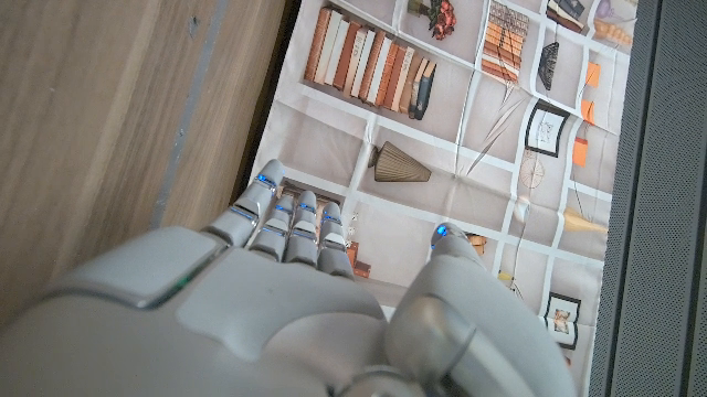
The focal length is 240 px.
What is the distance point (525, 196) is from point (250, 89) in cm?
60.1

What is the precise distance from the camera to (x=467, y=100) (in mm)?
531

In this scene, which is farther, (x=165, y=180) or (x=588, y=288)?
(x=588, y=288)

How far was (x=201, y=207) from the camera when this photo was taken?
0.321 m

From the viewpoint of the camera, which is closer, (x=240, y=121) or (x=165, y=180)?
(x=165, y=180)

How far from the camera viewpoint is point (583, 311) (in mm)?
578

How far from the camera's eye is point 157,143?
19.9 cm

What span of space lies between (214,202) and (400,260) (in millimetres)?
349

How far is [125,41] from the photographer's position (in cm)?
14.5

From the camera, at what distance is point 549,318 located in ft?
1.828

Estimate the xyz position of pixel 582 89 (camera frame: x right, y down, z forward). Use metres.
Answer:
(0.576, -0.261, 0.603)

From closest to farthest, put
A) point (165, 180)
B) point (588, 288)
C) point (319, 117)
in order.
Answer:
point (165, 180) < point (319, 117) < point (588, 288)

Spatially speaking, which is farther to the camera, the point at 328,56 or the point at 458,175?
the point at 458,175

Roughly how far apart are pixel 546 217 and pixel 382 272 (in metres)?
0.409

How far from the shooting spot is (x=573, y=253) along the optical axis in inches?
22.83

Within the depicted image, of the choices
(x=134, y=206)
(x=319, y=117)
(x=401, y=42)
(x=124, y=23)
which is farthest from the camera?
(x=401, y=42)

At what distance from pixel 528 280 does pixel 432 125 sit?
391 mm

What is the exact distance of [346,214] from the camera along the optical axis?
0.481 m

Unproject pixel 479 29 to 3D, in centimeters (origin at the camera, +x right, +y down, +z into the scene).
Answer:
(29.4, -36.3, 54.8)

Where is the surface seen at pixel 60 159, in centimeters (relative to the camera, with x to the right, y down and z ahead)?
(-14.8, -2.1, 12.6)

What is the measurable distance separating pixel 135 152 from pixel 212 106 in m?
0.122

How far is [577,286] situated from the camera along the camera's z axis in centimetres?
57.9

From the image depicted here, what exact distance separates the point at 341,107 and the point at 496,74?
1.190 feet
